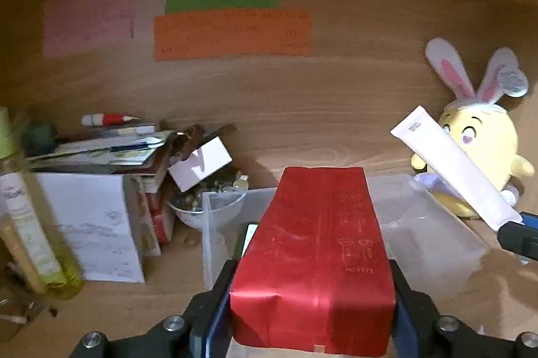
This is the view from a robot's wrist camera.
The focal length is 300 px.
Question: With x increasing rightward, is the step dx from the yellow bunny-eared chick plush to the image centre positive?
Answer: no

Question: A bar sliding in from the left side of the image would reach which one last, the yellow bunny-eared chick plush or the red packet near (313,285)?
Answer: the yellow bunny-eared chick plush

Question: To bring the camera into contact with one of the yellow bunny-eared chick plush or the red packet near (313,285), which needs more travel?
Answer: the yellow bunny-eared chick plush

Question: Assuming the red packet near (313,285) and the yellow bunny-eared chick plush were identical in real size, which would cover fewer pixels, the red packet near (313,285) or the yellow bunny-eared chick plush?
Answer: the yellow bunny-eared chick plush

